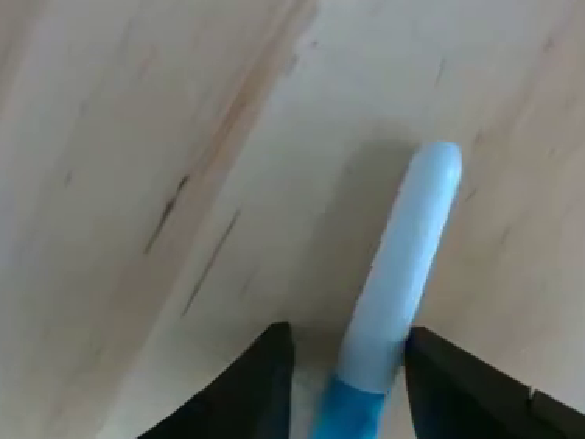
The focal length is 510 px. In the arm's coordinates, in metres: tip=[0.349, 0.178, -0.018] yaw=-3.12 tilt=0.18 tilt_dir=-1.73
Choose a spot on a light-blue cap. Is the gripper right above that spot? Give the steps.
Light-blue cap: pixel (394, 288)
Going straight down, the gripper lands at: (359, 356)
Gap right in the picture ≈ 0.003 m
Gap up in the picture ≈ 0.019 m
Picture right, in the arm's axes = (cos(yaw), sin(yaw)) = (cos(-3.12), sin(-3.12)) = (-1.000, -0.022)
Picture up, in the arm's axes = (-sin(yaw), cos(yaw)) = (0.022, -1.000)
Move = gap right · picture right + gap up · picture up = 0.003 · (-1.000, -0.022) + 0.019 · (0.022, -1.000) = (-0.003, -0.019) m
New position = tip + move = (0.349, 0.178) + (-0.003, -0.019) = (0.346, 0.159) m
Distance to move = √((-0.003)² + (-0.019)²) = 0.019 m
Lined up (within 0.02 m)? 0.019 < 0.02, so yes
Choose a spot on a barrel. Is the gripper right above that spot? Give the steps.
Barrel: pixel (378, 343)
Going straight down, the gripper lands at: (359, 356)
Gap right in the picture ≈ 0.000 m
Gap up in the picture ≈ 0.009 m
Picture right, in the arm's axes = (cos(yaw), sin(yaw)) = (cos(-3.12), sin(-3.12)) = (-1.000, -0.022)
Picture up, in the arm's axes = (-sin(yaw), cos(yaw)) = (0.022, -1.000)
Move = gap right · picture right + gap up · picture up = 0.000 · (-1.000, -0.022) + 0.009 · (0.022, -1.000) = (0.000, -0.009) m
New position = tip + move = (0.349, 0.178) + (0.000, -0.009) = (0.349, 0.169) m
Distance to move = √(0.000² + (-0.009)²) = 0.009 m
Lined up (within 0.02 m)? 0.009 < 0.02, so yes
